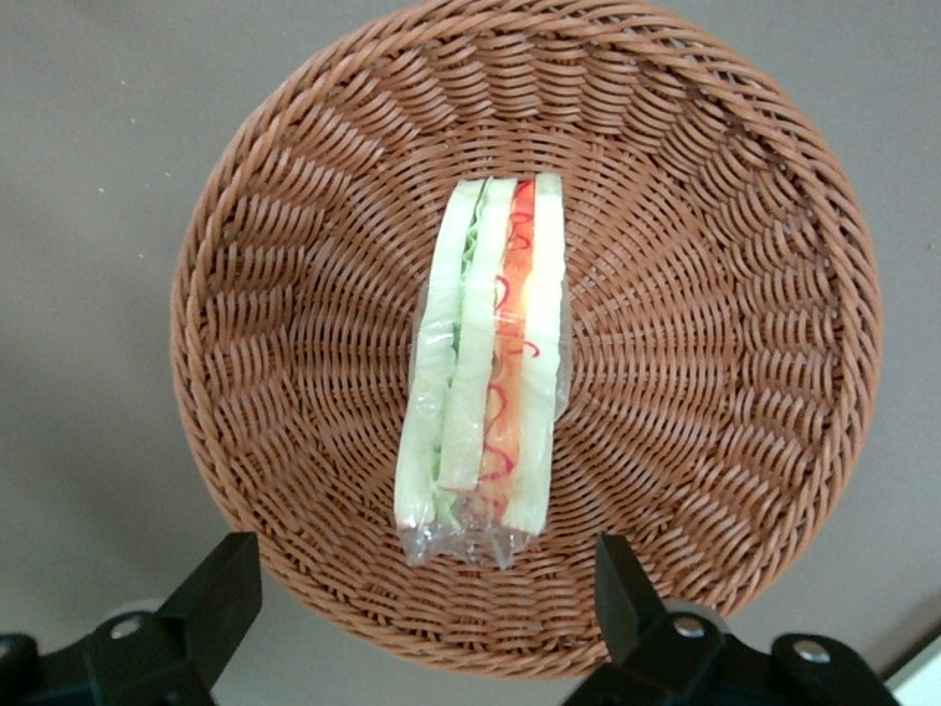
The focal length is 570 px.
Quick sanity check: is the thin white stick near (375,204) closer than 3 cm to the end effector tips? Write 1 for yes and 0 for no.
Not visible
